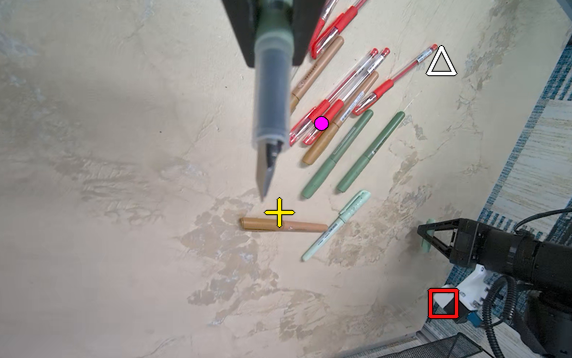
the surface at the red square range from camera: 0.400 m
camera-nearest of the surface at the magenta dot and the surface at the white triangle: The surface at the magenta dot
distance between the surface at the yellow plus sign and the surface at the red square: 0.308 m
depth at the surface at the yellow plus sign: 0.325 m
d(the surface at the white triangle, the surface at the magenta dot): 0.215 m
